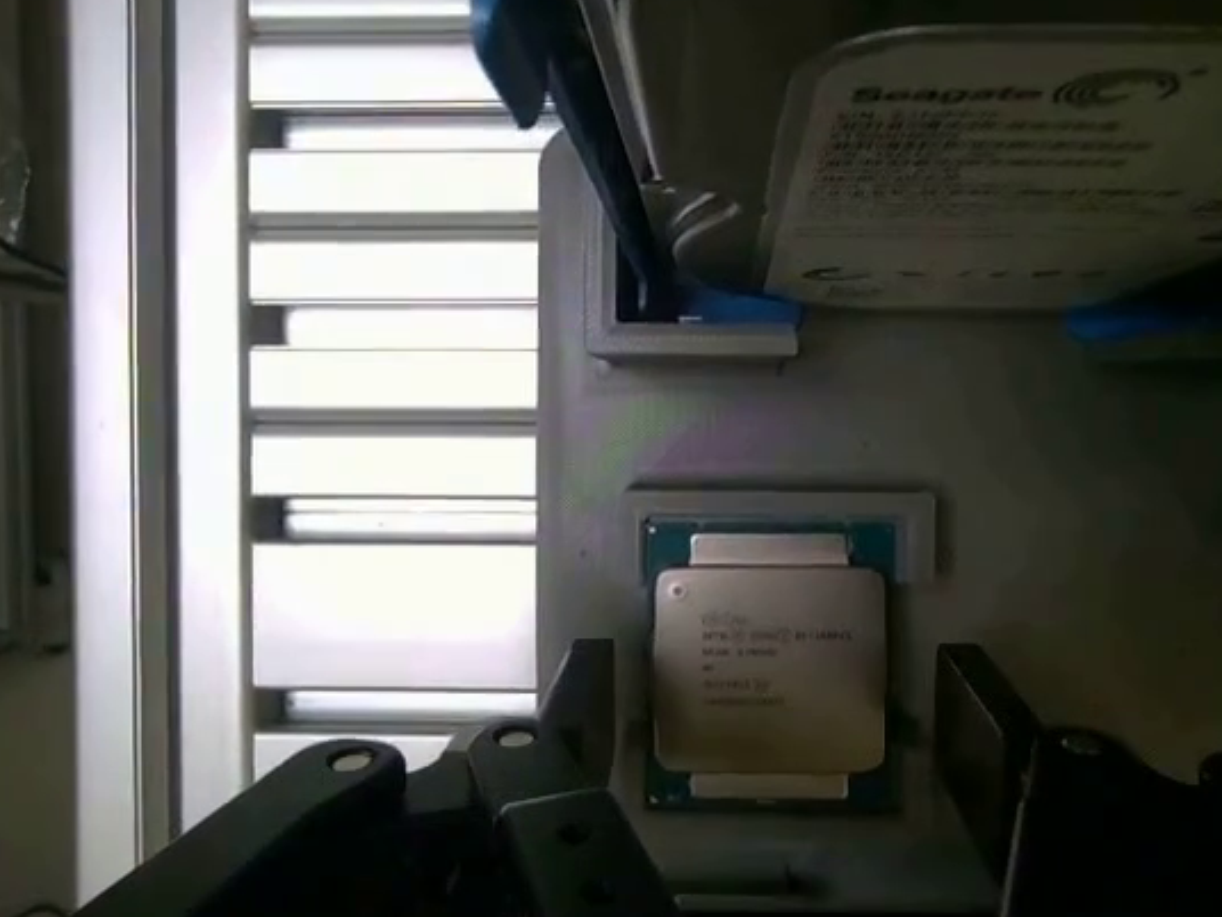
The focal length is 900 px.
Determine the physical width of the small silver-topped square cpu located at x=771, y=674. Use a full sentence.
The physical width of the small silver-topped square cpu located at x=771, y=674 comes out to 42 mm.
